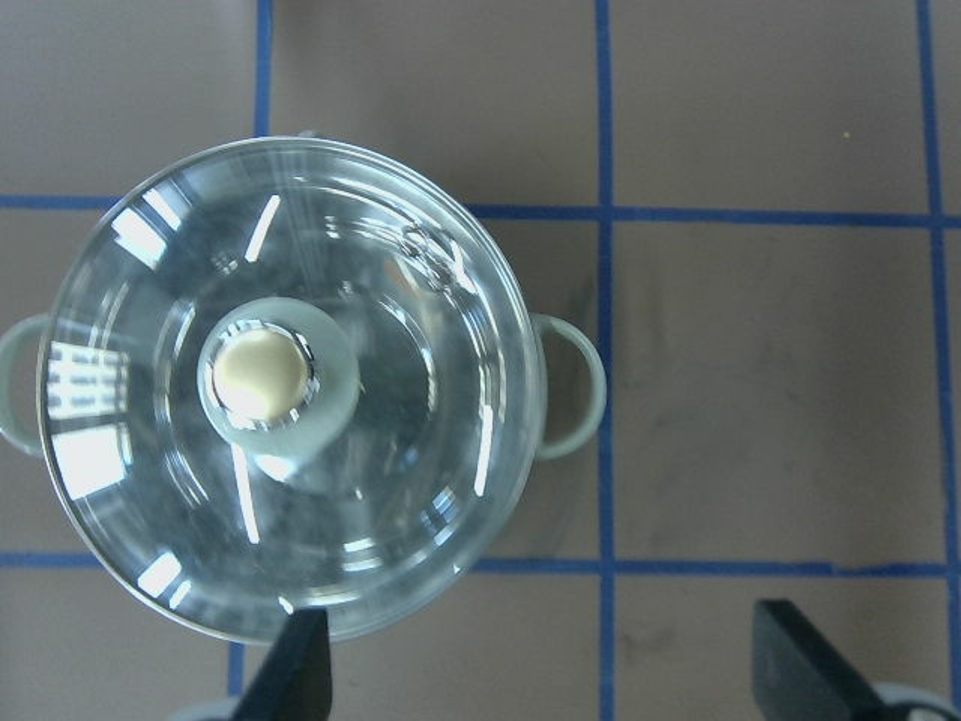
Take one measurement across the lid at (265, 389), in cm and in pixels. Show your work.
Physical size ≈ 25.1 cm
Endpoints: (41, 398), (542, 378)
Apparent size = √((542 - 41)² + (398 - 378)²) = 501 px
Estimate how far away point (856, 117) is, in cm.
49.7
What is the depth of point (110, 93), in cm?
47.9
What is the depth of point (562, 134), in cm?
48.8
